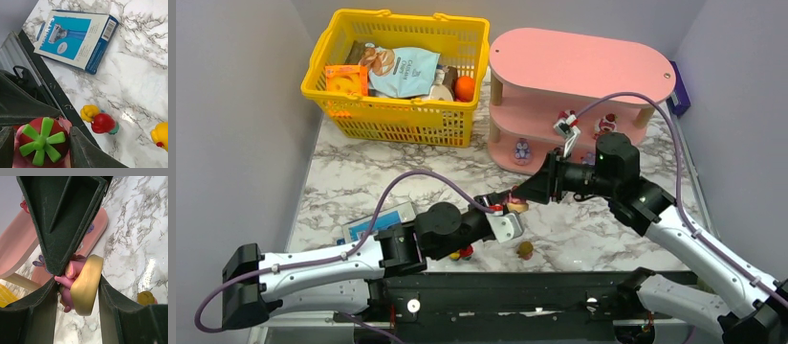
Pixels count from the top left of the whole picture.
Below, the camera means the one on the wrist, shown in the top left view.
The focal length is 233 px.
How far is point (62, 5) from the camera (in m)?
0.597
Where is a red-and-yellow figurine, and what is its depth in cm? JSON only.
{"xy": [100, 122], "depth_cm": 37.2}
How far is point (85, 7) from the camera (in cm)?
53.2
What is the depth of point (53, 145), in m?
0.132
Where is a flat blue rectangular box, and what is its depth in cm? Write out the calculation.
Location: (76, 39)
Opposite edges: (65, 63), (83, 12)
Size in the image = √((83 − 65)² + (63 − 12)²) = 54 px
Real size ≈ 11.2 cm
Depth = focal length × real size / size in the image = 233 × 11.2 / 54 = 48.3 cm
